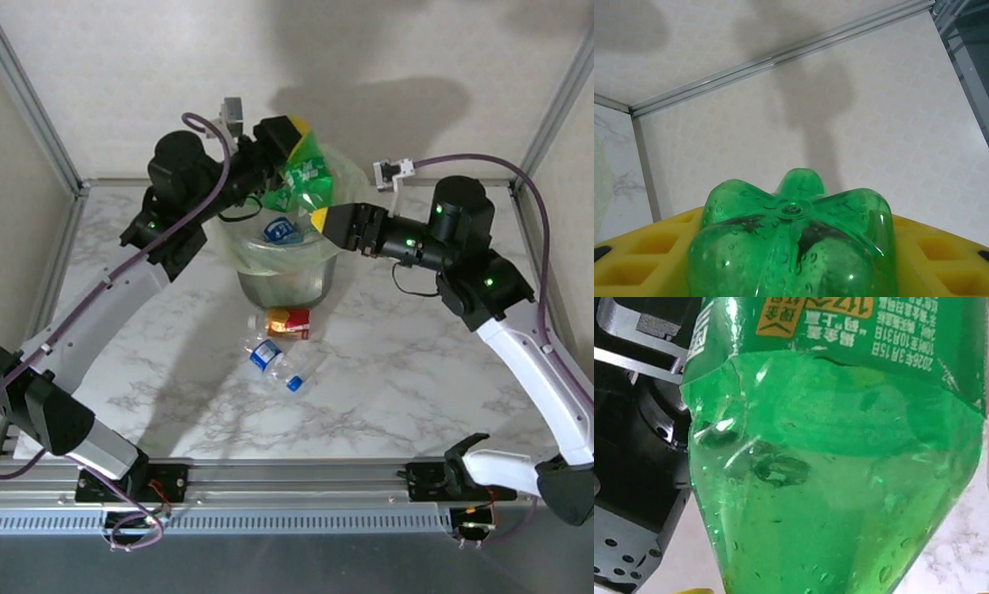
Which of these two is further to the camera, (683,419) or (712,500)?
(683,419)

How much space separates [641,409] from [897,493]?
0.166 metres

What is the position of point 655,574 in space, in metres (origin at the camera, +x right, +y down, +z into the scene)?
(-0.198, 0.189, 0.673)

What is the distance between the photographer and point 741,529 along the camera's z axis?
0.068 m

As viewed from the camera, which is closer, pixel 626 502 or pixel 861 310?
pixel 861 310

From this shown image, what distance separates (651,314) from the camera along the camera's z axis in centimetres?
12.0

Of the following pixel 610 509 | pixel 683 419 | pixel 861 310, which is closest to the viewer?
pixel 861 310

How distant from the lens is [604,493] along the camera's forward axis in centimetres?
22.2

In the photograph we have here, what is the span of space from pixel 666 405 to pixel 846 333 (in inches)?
5.63

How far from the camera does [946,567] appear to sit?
64.2cm

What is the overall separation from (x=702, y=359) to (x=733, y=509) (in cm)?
2.3

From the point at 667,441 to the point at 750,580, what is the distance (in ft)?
0.471

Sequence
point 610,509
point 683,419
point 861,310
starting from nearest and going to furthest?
point 861,310, point 683,419, point 610,509

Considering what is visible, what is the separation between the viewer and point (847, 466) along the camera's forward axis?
0.198ft

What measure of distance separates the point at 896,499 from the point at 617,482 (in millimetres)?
192

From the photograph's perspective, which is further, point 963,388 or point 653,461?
point 653,461

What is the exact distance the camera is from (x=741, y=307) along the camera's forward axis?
2.57 inches

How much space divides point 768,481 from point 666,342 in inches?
3.21

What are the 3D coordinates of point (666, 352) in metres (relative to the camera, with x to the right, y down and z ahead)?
(-0.037, -0.028, 0.135)

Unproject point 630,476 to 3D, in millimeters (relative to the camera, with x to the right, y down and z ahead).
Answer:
(-79, 16, 229)

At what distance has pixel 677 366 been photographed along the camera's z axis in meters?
0.143

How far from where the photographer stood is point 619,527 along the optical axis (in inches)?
8.93

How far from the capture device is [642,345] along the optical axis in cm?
14.0
